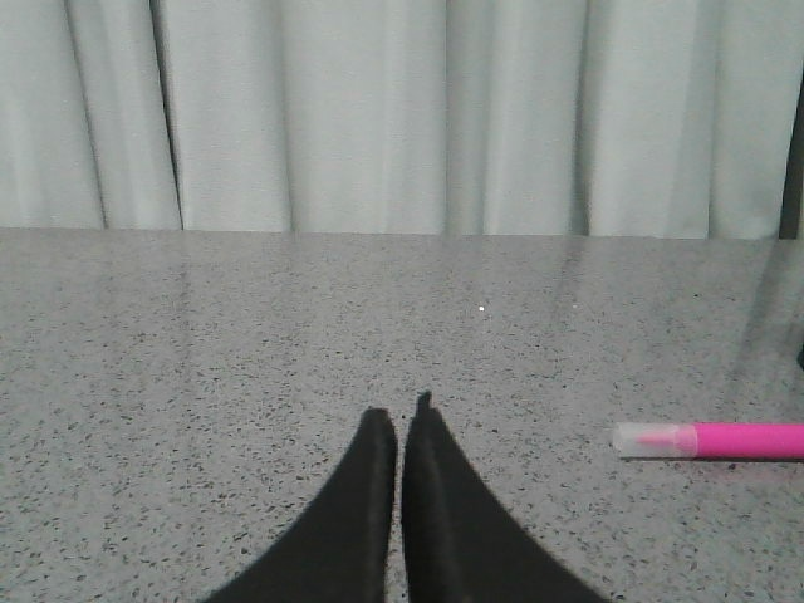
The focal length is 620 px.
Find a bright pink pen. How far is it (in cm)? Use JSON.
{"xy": [637, 440], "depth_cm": 28.7}
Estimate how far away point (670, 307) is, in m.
0.471
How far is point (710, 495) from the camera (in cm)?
26.5
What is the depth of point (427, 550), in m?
0.078
